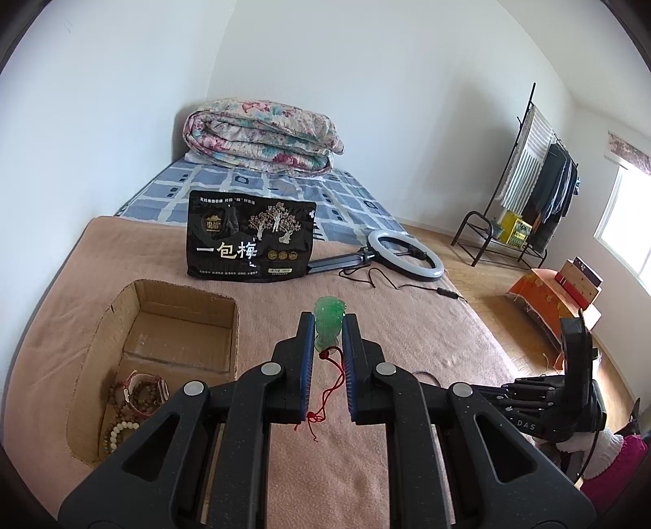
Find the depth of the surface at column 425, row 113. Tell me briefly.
Around 154.2 centimetres.
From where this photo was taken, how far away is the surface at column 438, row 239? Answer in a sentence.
It's roughly 203.1 centimetres from the lens.
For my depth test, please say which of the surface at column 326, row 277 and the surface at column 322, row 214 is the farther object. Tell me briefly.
The surface at column 322, row 214.
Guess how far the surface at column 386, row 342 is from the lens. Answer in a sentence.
It's 41.4 centimetres away.
